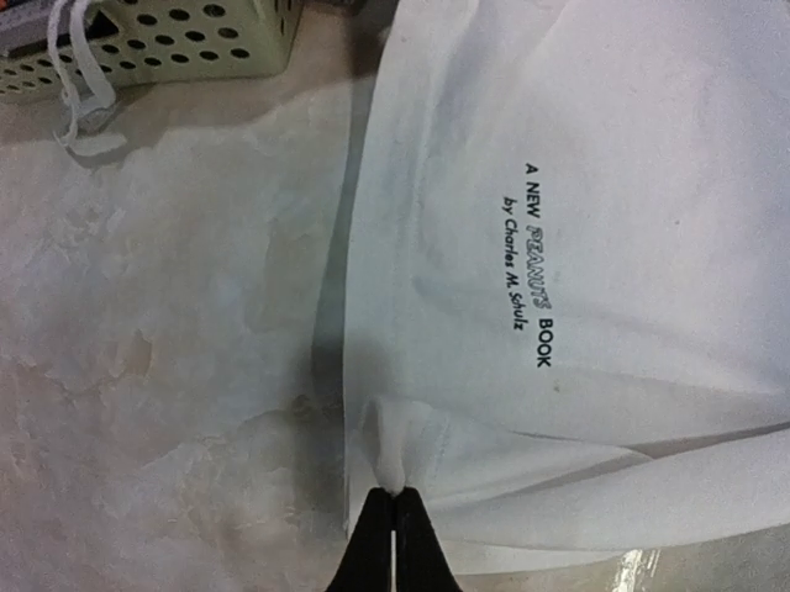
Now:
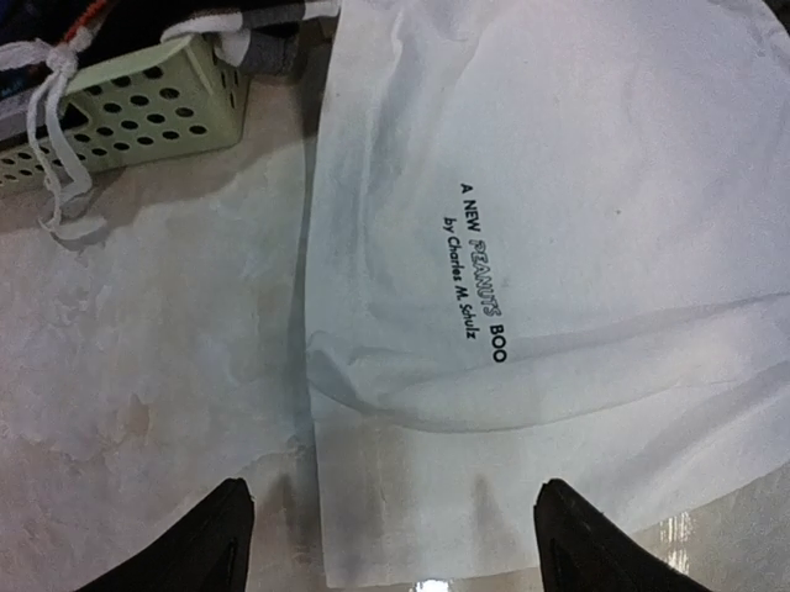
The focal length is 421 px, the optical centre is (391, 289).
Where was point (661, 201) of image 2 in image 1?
[714, 216]
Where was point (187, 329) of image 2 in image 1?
[202, 268]
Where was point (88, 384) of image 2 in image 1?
[90, 313]
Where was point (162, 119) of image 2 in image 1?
[201, 37]
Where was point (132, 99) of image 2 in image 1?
[171, 12]
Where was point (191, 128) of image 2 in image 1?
[233, 51]
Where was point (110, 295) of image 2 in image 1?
[123, 220]
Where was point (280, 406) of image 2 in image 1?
[293, 363]
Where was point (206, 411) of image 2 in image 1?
[213, 358]
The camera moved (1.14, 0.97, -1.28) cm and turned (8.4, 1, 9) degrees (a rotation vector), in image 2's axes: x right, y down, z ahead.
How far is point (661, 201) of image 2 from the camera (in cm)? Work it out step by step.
Same point in image 1: (714, 216)
Lens distortion: too large to triangulate
Estimated depth ≈ 18.8 cm
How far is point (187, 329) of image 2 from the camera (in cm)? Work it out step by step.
Same point in image 1: (202, 268)
Lens distortion: too large to triangulate
Estimated depth ≈ 17.5 cm
